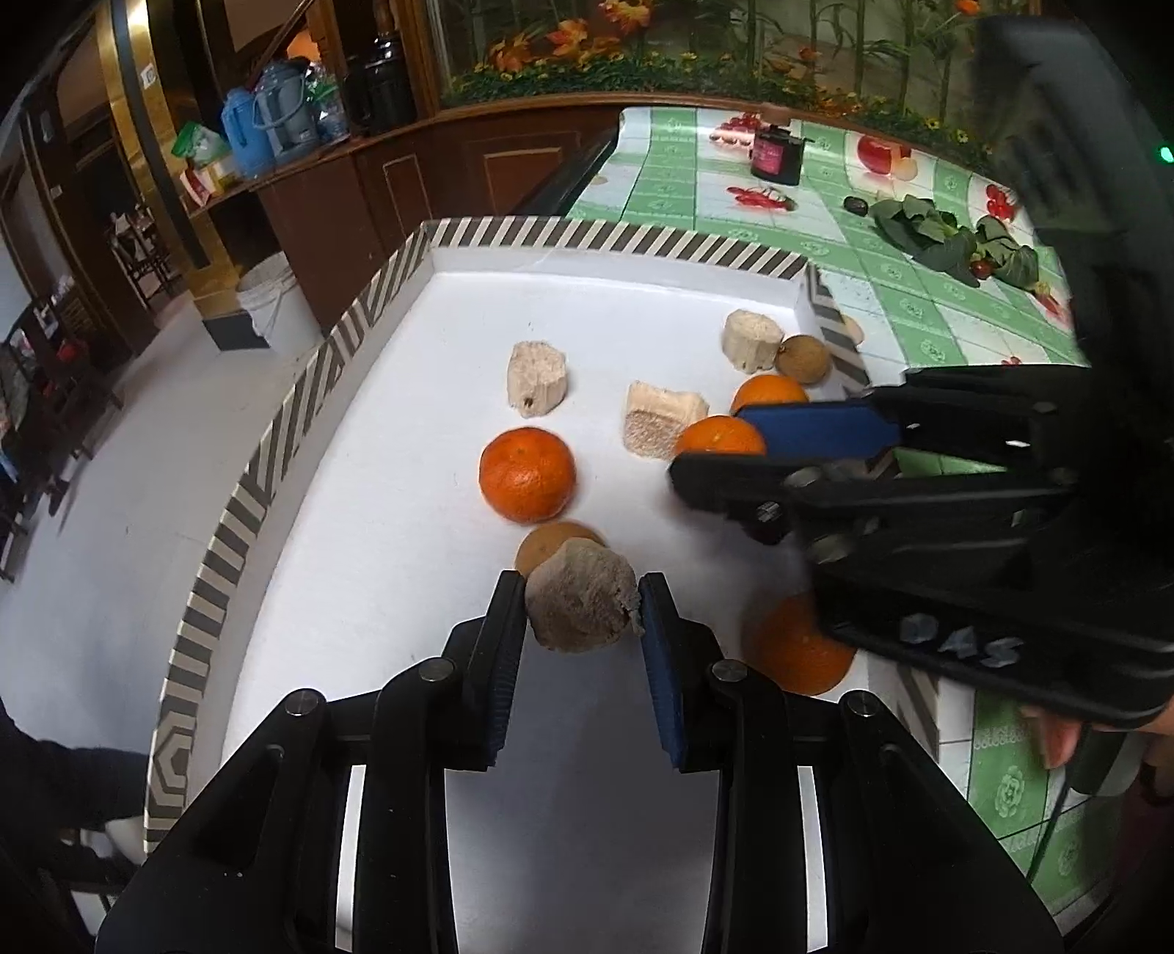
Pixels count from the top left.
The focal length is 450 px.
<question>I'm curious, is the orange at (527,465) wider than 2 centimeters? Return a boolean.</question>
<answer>true</answer>
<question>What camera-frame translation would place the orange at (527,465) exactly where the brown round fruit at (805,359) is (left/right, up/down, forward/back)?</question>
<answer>11.8 centimeters to the right, 5.0 centimeters up and 4.3 centimeters forward</answer>
